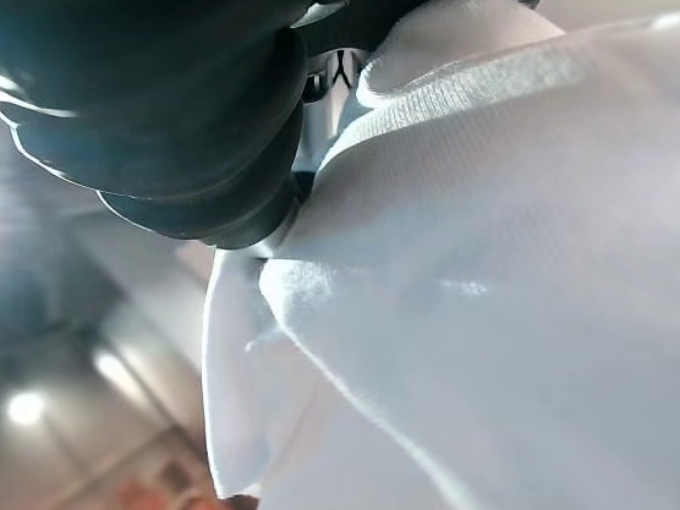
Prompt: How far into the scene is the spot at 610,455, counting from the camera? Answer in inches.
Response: Roughly 3.0 inches from the viewpoint.

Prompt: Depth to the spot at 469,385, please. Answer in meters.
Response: That's 0.088 meters.

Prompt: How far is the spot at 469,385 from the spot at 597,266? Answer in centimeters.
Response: Roughly 3.5 centimeters in a straight line.

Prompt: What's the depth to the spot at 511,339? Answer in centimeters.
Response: I'd estimate 8.3 centimeters.

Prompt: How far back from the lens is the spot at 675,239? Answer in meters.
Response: Roughly 0.070 meters.

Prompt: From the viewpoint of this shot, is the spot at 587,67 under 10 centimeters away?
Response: Yep

